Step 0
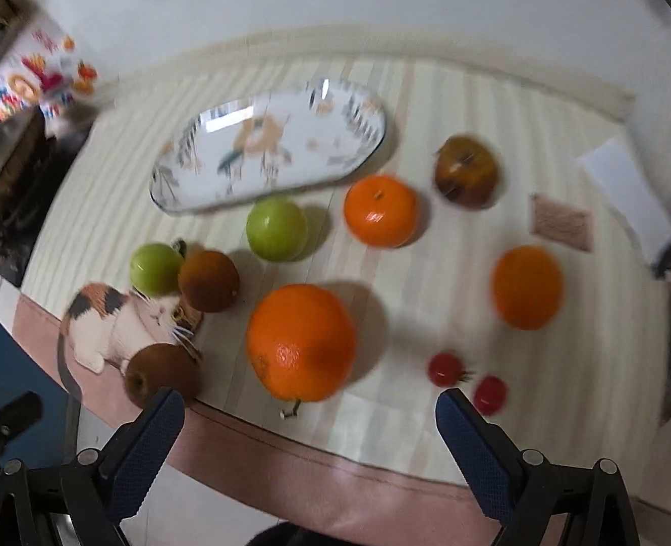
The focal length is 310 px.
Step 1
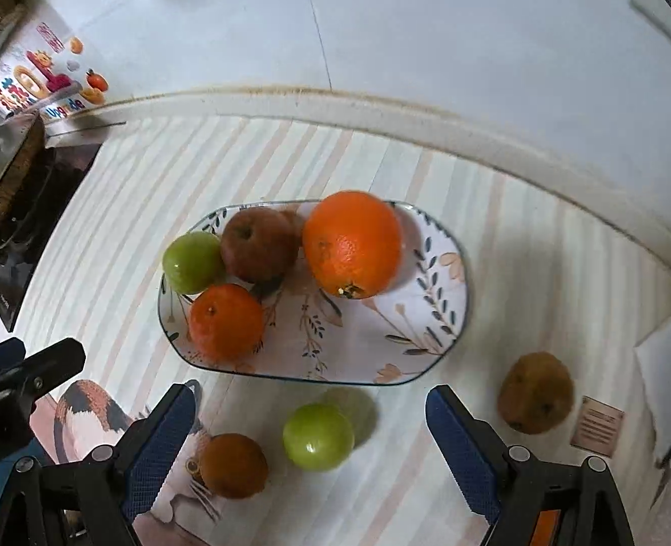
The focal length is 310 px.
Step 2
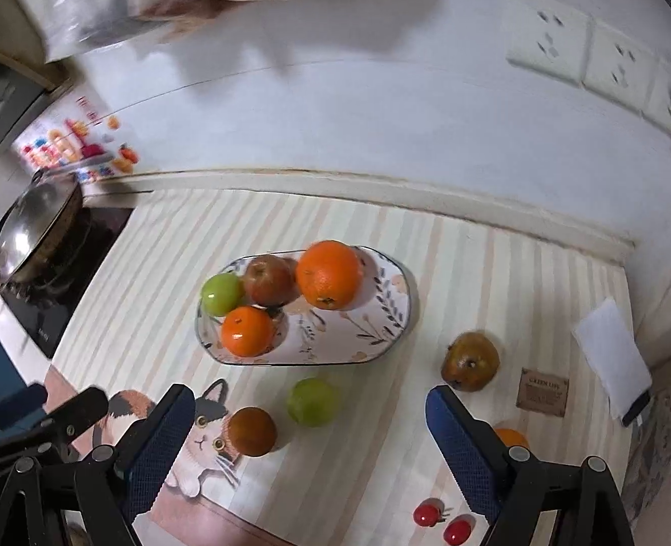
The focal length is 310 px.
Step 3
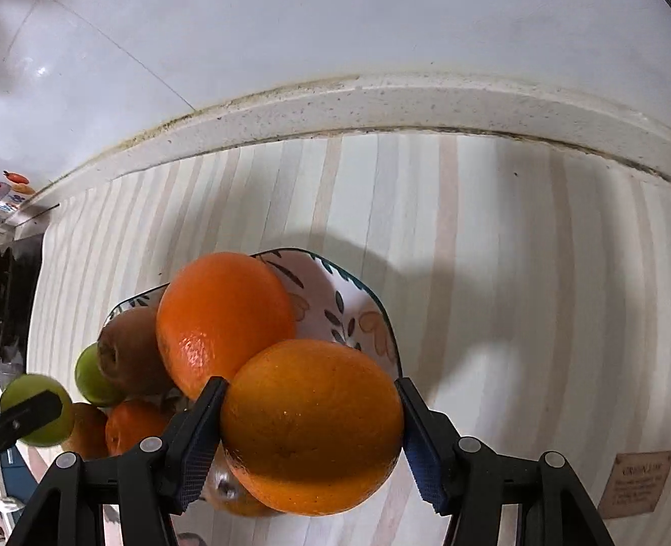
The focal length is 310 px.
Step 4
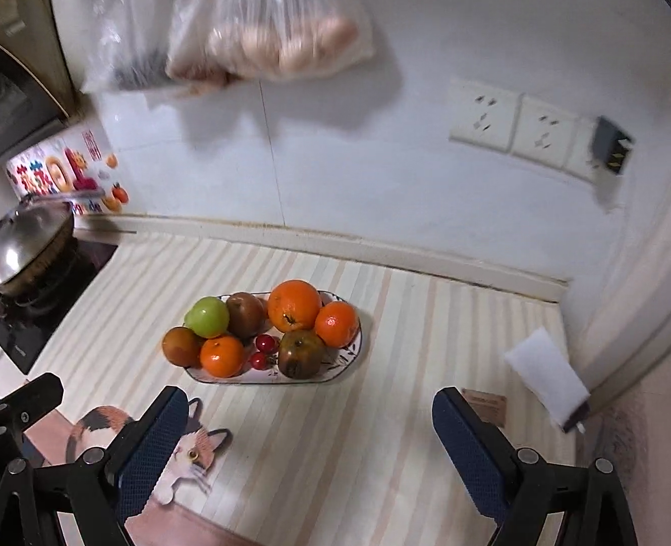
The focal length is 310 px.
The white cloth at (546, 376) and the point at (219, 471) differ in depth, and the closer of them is the point at (219, 471).
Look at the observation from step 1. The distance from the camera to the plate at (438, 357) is 21.8 cm.
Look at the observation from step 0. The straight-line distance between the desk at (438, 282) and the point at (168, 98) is 52.9 cm.
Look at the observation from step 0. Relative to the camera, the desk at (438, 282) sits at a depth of 25.2 cm.
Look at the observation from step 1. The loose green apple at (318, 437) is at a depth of 18.3 cm.
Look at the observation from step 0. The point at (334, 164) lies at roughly 30.0 cm from the camera.
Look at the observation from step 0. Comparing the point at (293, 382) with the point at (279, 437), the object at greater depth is the point at (279, 437).
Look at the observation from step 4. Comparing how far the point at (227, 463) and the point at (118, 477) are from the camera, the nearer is the point at (118, 477).
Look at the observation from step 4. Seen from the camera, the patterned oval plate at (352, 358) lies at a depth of 40.3 cm.
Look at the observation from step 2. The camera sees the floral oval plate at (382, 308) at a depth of 37.6 cm.
